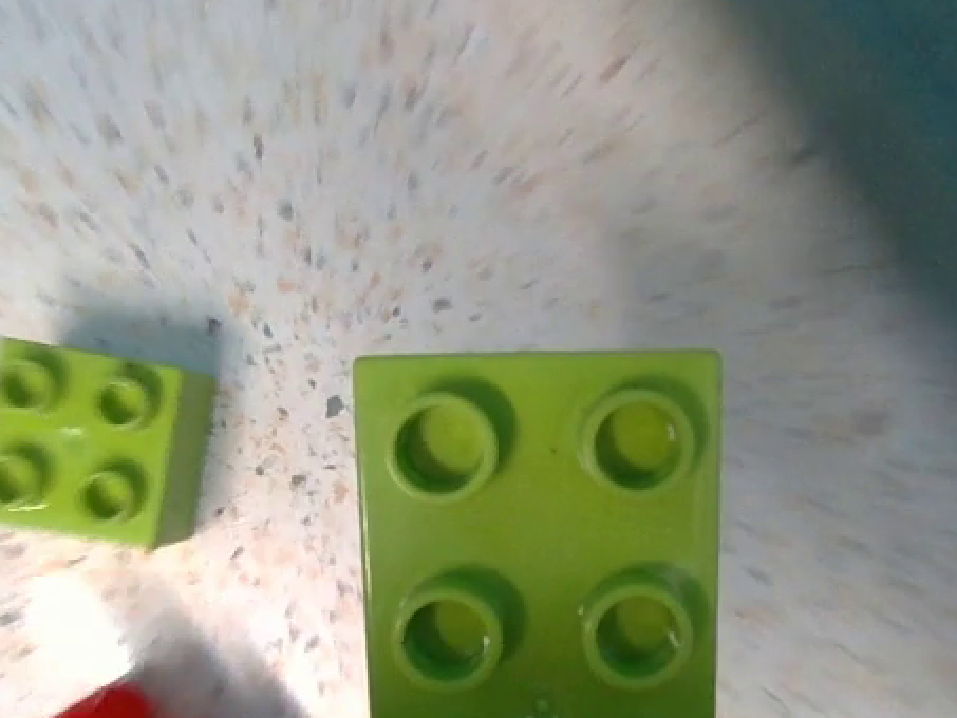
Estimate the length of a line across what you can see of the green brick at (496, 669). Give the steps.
Actual span ≈ 3.0 cm
Edges: (370, 671), (714, 666)
Apparent span = √((714 − 370)² + (671 − 666)²) = 344 px
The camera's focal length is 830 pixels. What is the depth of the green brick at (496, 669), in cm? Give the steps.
Depth = focal length × actual span ÷ apparent span = 830 × 3.0 ÷ 344 = 7.2 cm
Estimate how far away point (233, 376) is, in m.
0.159
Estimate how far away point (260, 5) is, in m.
0.157
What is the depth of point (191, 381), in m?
0.145
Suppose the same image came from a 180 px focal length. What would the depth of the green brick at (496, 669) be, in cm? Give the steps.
Depth = focal length × actual span ÷ apparent span = 180 × 3.0 ÷ 344 = 1.6 cm
